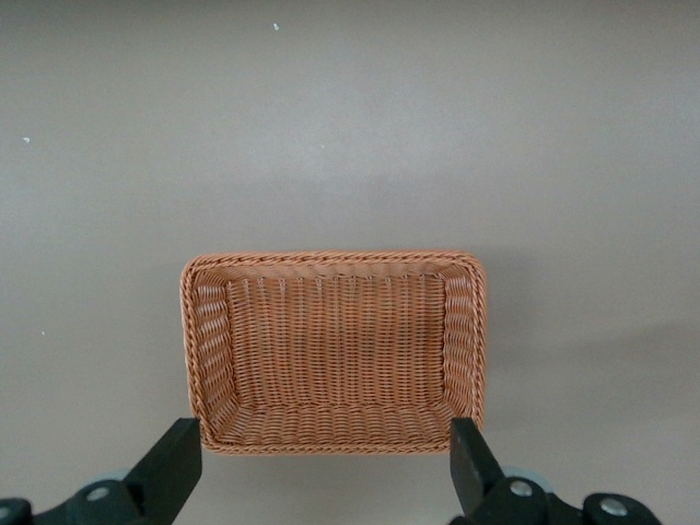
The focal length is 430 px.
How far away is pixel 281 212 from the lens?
523mm

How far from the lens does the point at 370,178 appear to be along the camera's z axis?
1.692 feet

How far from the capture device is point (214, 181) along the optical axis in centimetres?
51.8

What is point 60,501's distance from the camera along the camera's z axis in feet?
1.92

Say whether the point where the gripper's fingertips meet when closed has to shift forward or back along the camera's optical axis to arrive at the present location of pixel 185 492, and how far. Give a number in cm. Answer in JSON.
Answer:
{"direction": "back", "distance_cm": 2.9}

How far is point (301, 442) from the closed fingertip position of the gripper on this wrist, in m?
0.38

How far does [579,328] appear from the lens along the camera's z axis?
542 mm

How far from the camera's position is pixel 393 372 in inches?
21.41

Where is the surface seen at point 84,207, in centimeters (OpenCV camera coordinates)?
(-33.5, -7.5, 52.3)

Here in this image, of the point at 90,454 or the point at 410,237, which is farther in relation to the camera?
the point at 90,454

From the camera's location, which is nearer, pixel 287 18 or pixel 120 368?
pixel 287 18

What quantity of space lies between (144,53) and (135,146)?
10.8 cm

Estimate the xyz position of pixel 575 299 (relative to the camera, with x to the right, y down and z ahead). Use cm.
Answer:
(28.3, 4.1, 53.6)

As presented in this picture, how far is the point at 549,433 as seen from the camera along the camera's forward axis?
56.4 centimetres

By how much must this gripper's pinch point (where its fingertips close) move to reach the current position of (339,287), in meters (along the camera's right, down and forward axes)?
(-0.007, -0.038, 0.363)

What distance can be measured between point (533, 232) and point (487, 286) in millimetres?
87

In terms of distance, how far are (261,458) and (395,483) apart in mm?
185

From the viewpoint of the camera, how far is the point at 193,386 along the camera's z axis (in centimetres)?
48.8

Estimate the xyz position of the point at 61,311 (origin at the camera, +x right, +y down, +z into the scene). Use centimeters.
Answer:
(-37.7, 5.7, 54.4)

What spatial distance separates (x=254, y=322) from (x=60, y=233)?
26.8cm

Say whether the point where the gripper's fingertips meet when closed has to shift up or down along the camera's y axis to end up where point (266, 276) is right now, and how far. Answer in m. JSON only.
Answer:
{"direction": "up", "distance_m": 0.051}

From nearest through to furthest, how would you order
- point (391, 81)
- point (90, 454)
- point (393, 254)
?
point (393, 254), point (391, 81), point (90, 454)

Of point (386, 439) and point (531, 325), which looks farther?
point (531, 325)

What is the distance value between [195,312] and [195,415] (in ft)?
0.40

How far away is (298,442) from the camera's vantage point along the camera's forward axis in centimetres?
50.7

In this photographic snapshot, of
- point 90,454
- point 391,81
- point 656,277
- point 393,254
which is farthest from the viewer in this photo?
point 90,454

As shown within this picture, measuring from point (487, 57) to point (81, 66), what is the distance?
0.48m
